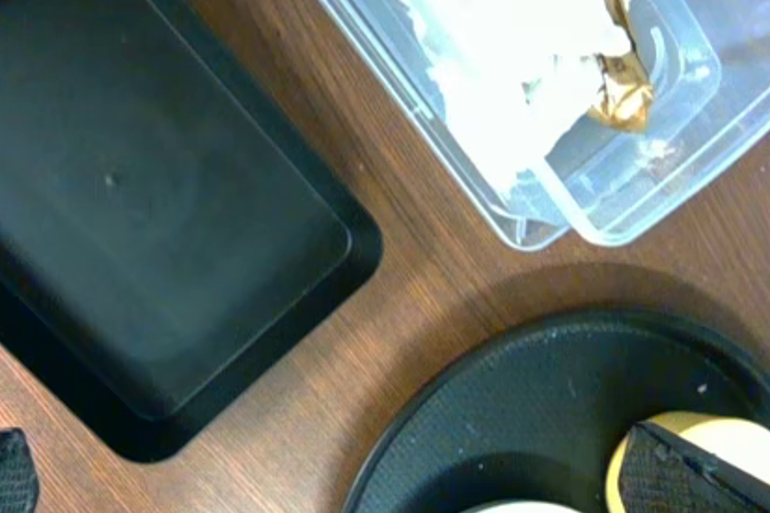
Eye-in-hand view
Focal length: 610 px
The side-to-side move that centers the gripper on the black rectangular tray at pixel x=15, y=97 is 176mm to the left.
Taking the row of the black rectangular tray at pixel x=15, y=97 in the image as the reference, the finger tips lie below it.
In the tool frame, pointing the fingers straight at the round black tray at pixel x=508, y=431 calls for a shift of 115mm to the right and 212mm down.
